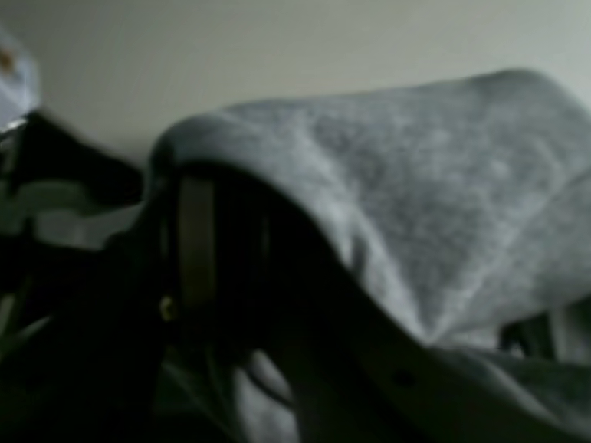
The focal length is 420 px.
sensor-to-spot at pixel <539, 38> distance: 28.9 cm.
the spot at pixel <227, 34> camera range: 28.5 cm.
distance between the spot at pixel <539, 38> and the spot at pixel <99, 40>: 28.7 cm.
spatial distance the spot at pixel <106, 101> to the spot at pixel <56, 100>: 3.7 cm.
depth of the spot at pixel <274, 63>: 28.1 cm.
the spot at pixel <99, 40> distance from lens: 28.2 cm.
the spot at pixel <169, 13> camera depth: 28.8 cm.
